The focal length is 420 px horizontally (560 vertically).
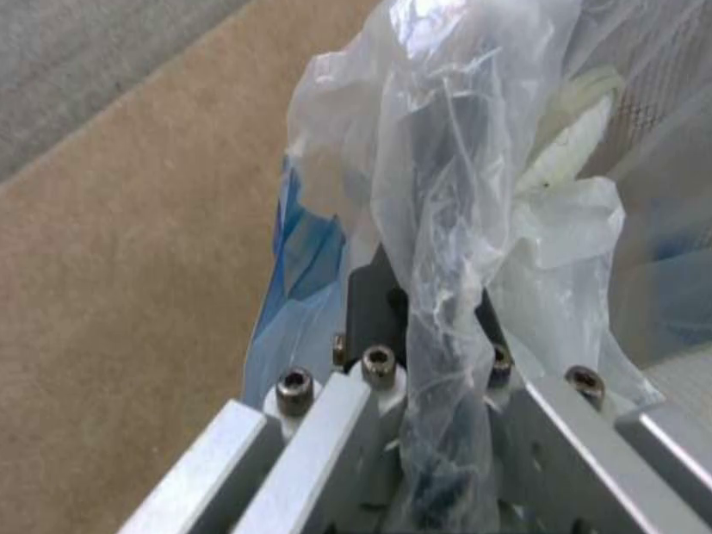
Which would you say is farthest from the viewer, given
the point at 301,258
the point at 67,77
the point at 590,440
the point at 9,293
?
the point at 67,77

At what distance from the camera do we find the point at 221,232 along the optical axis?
0.50 meters

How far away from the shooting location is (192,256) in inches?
18.79

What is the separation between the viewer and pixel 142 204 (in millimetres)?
490

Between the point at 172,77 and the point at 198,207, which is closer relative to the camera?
the point at 198,207

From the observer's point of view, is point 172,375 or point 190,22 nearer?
point 172,375

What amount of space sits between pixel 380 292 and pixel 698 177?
0.15m

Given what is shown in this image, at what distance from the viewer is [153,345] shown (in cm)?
42.9

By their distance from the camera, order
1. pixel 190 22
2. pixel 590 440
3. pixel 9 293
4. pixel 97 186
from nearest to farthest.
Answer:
pixel 590 440 < pixel 9 293 < pixel 97 186 < pixel 190 22

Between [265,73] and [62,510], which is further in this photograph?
[265,73]

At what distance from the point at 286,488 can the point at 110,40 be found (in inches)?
26.40

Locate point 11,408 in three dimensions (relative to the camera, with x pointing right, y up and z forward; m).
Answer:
(-0.305, -0.094, 0.378)

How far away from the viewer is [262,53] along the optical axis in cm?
63.9

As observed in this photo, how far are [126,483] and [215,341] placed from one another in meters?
0.12

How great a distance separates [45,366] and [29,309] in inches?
1.99

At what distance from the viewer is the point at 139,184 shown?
500mm

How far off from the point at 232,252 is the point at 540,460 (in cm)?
44.6

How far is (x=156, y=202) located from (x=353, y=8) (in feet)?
1.46

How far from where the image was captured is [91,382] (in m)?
0.40

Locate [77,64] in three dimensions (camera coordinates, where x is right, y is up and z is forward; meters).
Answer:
(-0.369, 0.202, 0.561)

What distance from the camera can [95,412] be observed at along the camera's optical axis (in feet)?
1.29

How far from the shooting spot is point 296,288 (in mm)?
184

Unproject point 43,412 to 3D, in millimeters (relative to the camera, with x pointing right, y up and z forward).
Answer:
(-280, -98, 382)
